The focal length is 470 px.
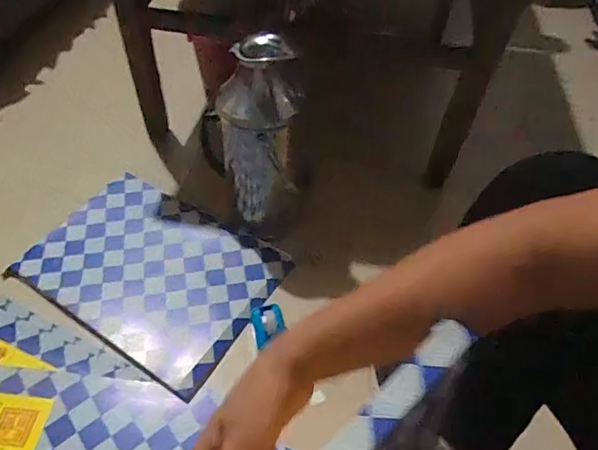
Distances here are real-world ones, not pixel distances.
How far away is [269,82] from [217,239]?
13.16 inches

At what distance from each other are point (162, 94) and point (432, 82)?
625mm

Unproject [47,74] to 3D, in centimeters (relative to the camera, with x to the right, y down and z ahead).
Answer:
(-60.2, -35.9, 110.6)

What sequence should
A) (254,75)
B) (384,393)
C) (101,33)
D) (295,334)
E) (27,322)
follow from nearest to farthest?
1. (384,393)
2. (295,334)
3. (254,75)
4. (27,322)
5. (101,33)

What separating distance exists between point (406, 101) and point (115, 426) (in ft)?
2.81

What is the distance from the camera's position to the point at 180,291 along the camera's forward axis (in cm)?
84.2

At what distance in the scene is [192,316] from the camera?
809 millimetres

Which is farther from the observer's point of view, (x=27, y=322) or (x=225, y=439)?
(x=27, y=322)

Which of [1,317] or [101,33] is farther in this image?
[101,33]

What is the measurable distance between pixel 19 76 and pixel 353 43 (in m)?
0.86

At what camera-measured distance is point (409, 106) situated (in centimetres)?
106.4

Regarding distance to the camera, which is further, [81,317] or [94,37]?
[94,37]

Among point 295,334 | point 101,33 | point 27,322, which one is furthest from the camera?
point 101,33

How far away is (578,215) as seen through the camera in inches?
12.82

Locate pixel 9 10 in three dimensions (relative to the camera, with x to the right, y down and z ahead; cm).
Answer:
(-63.0, -46.7, 100.3)

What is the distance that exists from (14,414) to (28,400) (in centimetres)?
2.5

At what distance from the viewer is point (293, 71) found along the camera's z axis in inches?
28.96

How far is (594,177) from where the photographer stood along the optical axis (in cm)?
46.6

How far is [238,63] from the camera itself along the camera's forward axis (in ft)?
2.35

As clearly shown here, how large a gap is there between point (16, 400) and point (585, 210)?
31.29 inches

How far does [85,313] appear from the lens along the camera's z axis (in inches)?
31.03

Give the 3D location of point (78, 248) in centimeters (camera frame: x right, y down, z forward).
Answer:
(-42.4, 4.5, 89.2)

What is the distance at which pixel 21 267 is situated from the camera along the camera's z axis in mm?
857
